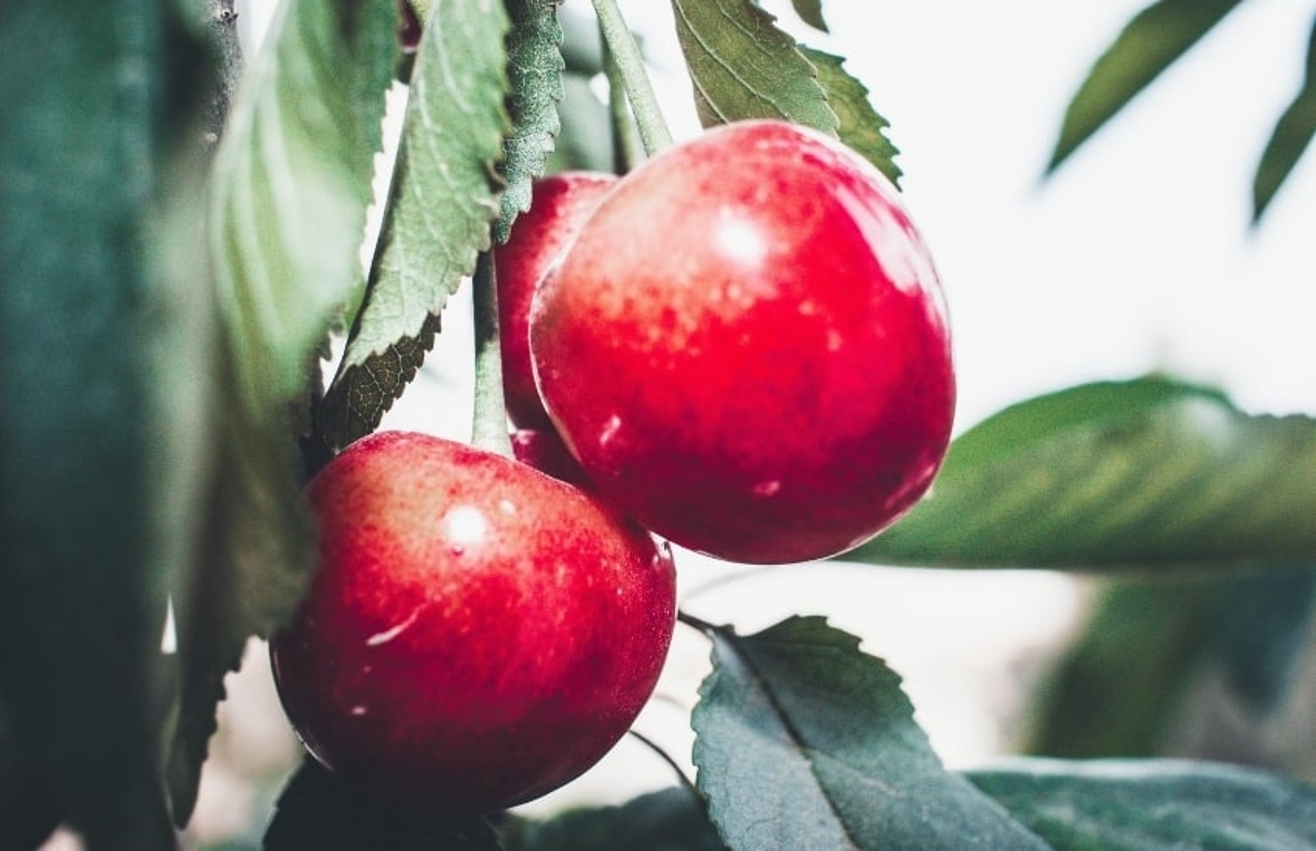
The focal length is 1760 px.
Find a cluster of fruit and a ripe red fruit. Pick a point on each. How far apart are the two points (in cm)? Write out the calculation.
Cluster of fruit: at (644, 441), depth ≈ 9.9 cm
Ripe red fruit: at (751, 347), depth ≈ 9.7 cm
Difference in the image plane ≈ 0.8 cm
Depth difference = 9.9 - 9.7 = 0.2 cm
Distance = sqrt(difference in the image plane^2 + depth difference^2) = sqrt(0.8^2 + 0.2^2) = 0.8 cm
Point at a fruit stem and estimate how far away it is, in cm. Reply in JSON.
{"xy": [488, 364], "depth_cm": 11.1}
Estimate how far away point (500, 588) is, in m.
0.100
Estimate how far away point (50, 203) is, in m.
0.072
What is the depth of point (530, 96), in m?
0.108
